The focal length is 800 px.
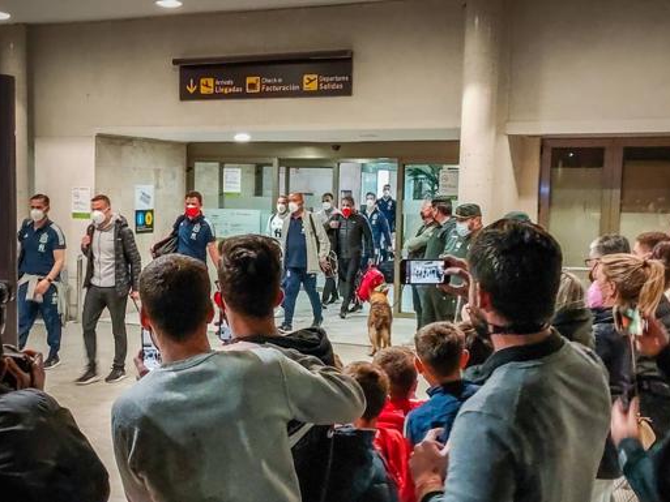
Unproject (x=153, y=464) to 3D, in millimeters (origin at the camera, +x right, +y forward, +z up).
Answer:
(-418, 1856, -493)

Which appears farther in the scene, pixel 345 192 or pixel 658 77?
pixel 345 192

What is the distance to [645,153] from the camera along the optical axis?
25.1 ft

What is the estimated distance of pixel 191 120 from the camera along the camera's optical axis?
9295 millimetres

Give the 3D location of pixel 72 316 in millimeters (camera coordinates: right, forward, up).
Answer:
(-3302, 10179, -822)

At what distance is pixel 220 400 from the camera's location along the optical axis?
187cm

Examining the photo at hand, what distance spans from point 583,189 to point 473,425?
22.2ft

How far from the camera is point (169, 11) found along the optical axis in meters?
9.02

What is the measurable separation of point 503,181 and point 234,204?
15.9ft

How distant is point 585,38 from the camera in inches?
290

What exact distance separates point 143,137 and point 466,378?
27.7 feet

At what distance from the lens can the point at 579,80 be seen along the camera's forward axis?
743 cm

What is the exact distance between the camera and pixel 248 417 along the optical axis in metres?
1.88

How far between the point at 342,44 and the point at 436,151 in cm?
221

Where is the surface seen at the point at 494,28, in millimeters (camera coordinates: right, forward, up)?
(1519, 7574, 2129)

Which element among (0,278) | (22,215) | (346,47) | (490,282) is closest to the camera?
(490,282)

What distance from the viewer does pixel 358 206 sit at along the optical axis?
1169 centimetres

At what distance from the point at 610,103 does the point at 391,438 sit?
221 inches

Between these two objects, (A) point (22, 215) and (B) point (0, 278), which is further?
(A) point (22, 215)

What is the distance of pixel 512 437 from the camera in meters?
1.49

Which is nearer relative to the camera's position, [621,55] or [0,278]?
[0,278]

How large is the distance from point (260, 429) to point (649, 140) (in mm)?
6677

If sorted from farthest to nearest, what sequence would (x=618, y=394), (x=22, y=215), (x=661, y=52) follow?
1. (x=22, y=215)
2. (x=661, y=52)
3. (x=618, y=394)
